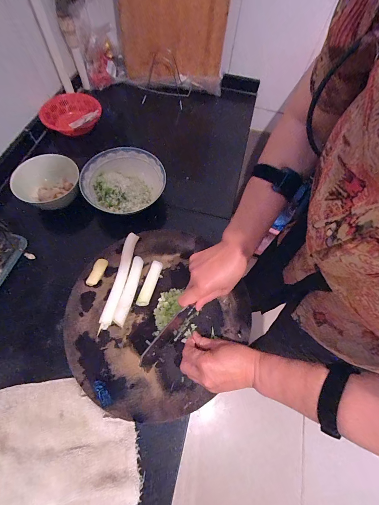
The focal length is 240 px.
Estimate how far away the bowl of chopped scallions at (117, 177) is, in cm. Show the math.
Endpoints: (78, 180), (166, 180)
Actual size: about 22.2 cm
Size in the image = 166 - 78 = 88 px
Distance = focal length * actual size / size in the image = 240 * 22.2 / 88 = 60.5 cm
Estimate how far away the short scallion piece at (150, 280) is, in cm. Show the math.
Endpoints: (158, 261), (140, 306)
Actual size: about 9.8 cm
Size in the image = sqrt((158 - 140)^2 + (306 - 261)^2) = 48 px
Distance = focal length * actual size / size in the image = 240 * 9.8 / 48 = 49.0 cm
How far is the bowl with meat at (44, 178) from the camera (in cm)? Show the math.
Endpoints: (9, 181), (78, 181)
Actual size: about 17.0 cm
Size in the image = 78 - 9 = 69 px
Distance = focal length * actual size / size in the image = 240 * 17.0 / 69 = 59.1 cm
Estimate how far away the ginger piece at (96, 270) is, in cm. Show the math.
Endpoints: (104, 258), (89, 286)
Actual size: about 6.4 cm
Size in the image = sqrt((104 - 89)^2 + (286 - 258)^2) = 32 px
Distance = focal length * actual size / size in the image = 240 * 6.4 / 32 = 48.0 cm
